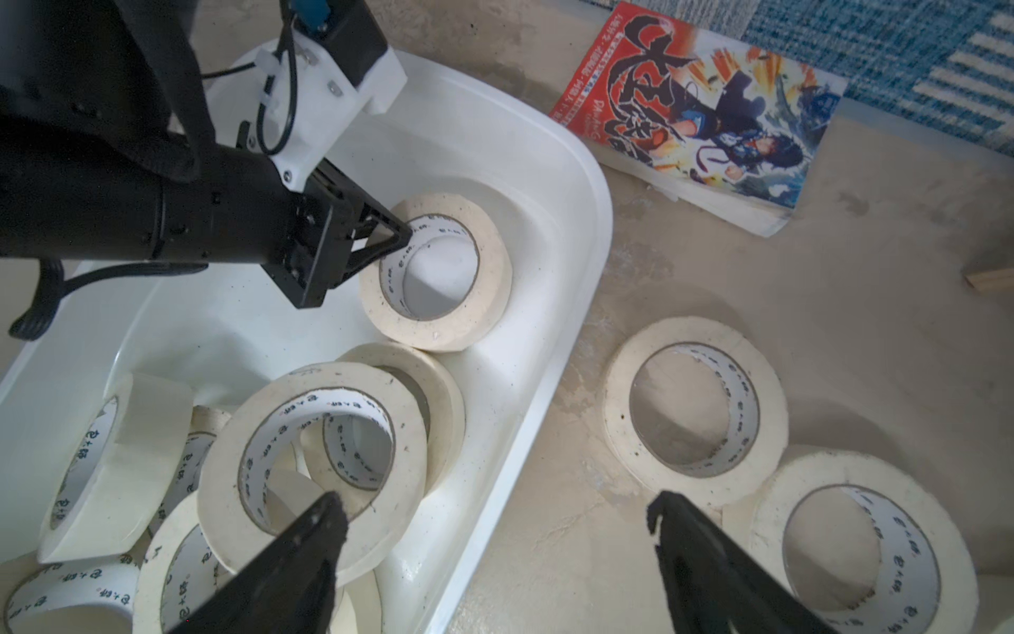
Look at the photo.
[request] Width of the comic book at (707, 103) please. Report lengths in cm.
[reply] 20.5 centimeters.
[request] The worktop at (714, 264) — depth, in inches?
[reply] 11.4 inches.
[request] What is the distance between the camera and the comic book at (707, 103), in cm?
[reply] 30.2 centimeters.
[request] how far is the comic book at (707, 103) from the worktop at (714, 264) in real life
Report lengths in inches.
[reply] 5.1 inches.
